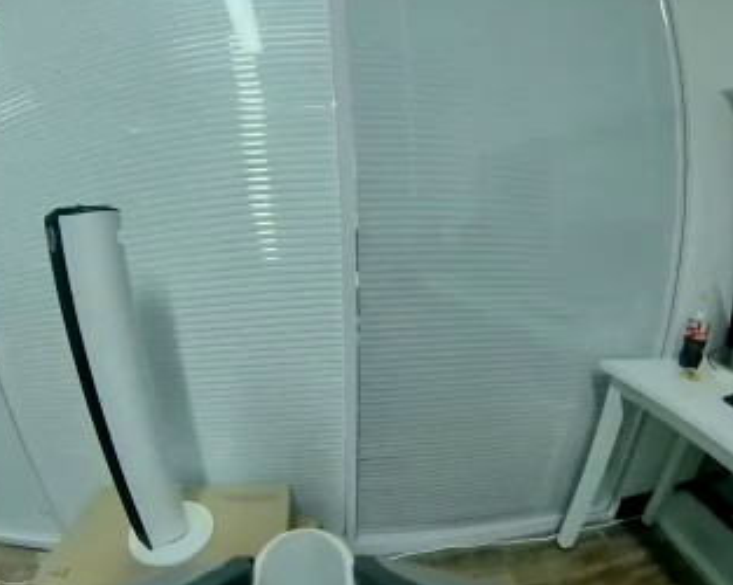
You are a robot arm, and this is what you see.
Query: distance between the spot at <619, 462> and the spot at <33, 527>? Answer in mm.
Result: About 2494 millimeters.
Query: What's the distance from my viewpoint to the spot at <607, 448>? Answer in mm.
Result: About 1054 millimeters.
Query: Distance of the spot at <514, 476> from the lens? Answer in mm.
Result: About 1152 millimeters.
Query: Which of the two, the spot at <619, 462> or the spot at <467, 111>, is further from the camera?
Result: The spot at <619, 462>.
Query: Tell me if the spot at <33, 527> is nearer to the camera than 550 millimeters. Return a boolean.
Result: False
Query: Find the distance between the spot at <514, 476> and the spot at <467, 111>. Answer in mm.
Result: About 1173 millimeters.
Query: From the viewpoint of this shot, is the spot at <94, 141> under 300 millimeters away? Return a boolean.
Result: False
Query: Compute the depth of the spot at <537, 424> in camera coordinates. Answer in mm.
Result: About 1126 millimeters.
